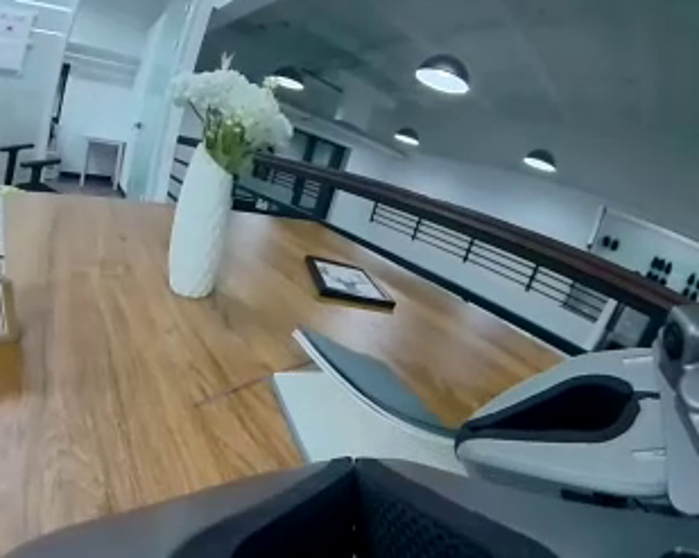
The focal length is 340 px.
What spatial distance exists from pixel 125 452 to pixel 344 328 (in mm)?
349

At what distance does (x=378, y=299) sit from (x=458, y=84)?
10.185 feet

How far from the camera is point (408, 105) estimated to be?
5429mm

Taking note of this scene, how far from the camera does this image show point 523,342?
0.716m

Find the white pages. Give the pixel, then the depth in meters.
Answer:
[311,414], 0.301 meters

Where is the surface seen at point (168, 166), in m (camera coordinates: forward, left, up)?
(2.892, 1.670, 1.067)

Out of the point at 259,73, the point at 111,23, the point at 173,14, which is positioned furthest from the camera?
the point at 259,73

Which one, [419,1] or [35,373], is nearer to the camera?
[35,373]

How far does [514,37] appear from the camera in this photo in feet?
10.427

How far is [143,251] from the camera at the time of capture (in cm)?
54.8

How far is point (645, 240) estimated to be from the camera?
4.455 m

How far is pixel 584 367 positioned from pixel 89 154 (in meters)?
5.466

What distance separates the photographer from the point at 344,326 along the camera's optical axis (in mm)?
519

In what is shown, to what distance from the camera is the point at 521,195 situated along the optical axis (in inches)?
204.20

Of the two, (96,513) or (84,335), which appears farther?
(84,335)

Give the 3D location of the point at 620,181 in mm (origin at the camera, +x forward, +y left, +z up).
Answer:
(4175, -3953, 1470)

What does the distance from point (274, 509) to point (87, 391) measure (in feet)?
0.863

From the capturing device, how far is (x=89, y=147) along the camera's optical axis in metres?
3.810

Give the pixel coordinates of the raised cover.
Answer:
[372,364]
